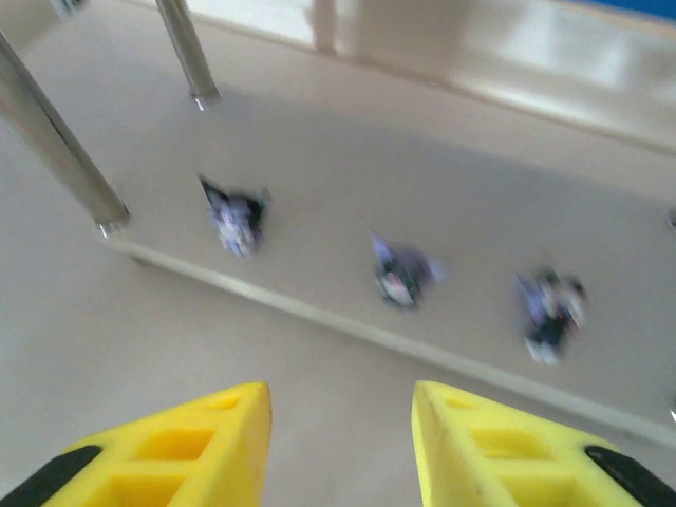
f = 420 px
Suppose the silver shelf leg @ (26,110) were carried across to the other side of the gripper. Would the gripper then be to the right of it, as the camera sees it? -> no
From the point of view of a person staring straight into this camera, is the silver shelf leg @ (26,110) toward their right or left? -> right
